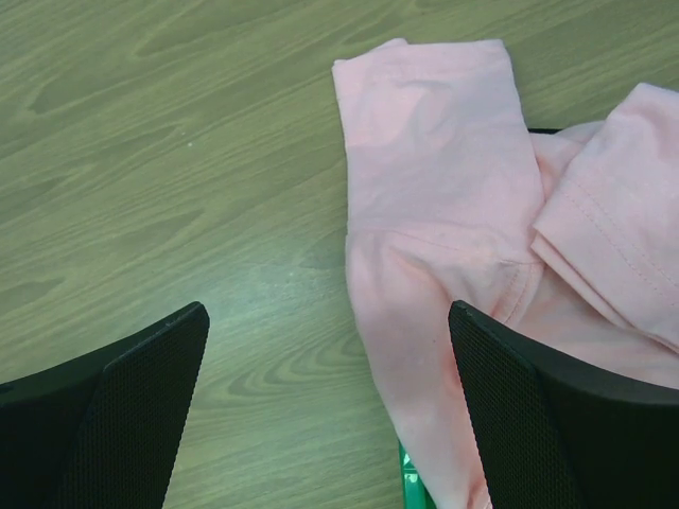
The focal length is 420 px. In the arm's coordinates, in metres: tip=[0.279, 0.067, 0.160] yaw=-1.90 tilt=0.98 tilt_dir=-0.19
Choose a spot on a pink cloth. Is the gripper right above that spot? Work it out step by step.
Pink cloth: at (545, 230)
Going straight down, the gripper lands at: (355, 307)
Offset right in the image ≈ 0.088 m
Offset up in the image ≈ 0.033 m
Image right, in the arm's axes = (cos(yaw), sin(yaw)) = (cos(-1.90), sin(-1.90)) = (-0.323, -0.946)
Image up, in the arm's axes = (-sin(yaw), cos(yaw)) = (0.946, -0.323)
Move = offset right · image right + offset up · image up = 0.088 · (-0.323, -0.946) + 0.033 · (0.946, -0.323) = (0.003, -0.094) m
New position = tip + move = (0.279, 0.067) + (0.003, -0.094) = (0.282, -0.027) m
Distance to move = √(0.003² + (-0.094)²) = 0.094 m
Lined up (within 0.02 m)? 0.094 ≥ 0.02, so no
